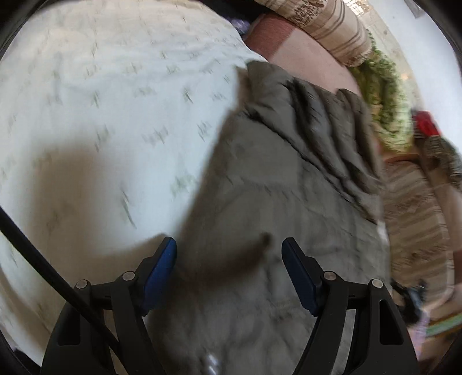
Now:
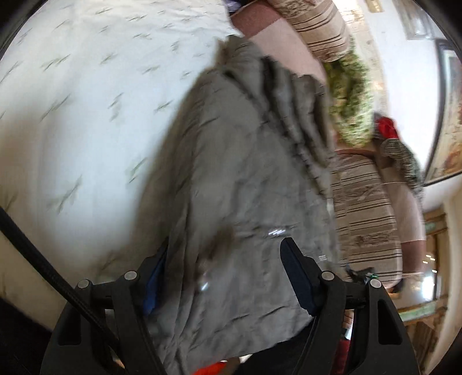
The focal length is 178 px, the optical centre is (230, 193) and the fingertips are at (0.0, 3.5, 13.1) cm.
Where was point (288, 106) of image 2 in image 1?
[328, 138]
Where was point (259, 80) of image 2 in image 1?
[291, 115]
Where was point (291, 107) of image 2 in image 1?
[331, 140]
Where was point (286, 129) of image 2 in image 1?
[328, 167]
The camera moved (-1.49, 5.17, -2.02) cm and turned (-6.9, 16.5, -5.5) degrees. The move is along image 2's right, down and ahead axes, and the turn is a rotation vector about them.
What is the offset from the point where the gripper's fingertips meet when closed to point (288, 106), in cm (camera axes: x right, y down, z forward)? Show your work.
Match in image 1: (328, 138)
Lens distortion: too large to triangulate
Depth ≈ 26.7 cm
Right of the camera ≈ 10.1 cm
Down from the camera ≈ -15.0 cm
From the fingertips = (right, down, depth) - fingertips = (10.1, -15.0, 26.7) - (0.0, 3.5, 13.1) = (10.1, -18.5, 13.6) cm
If I closed now, would that point be between the fingertips? no
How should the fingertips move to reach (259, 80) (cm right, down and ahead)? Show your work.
Match in image 1: (291, 115)
Lens distortion: too large to triangulate
Depth ≈ 23.4 cm
Right of the camera ≈ 4.6 cm
Down from the camera ≈ -17.5 cm
From the fingertips = (right, down, depth) - fingertips = (4.6, -17.5, 23.4) - (0.0, 3.5, 13.1) = (4.6, -21.0, 10.3) cm
If I closed now, would that point be between the fingertips? no
